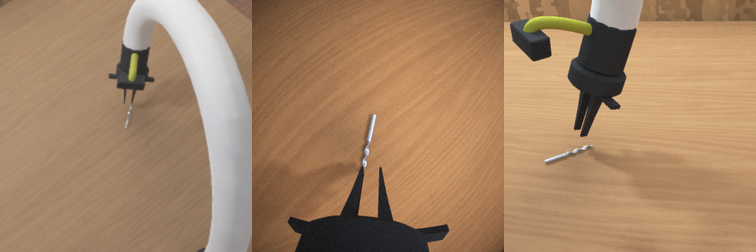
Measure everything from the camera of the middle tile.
**Along the tool's pointing axis, how far past the tip is the drill bit, in cm? A rough figure will do.**
Approximately 3 cm

**sideways and vertical correction to aim the gripper at the drill bit, in cm? A rough figure will do.**
0 cm to the left / 2 cm up

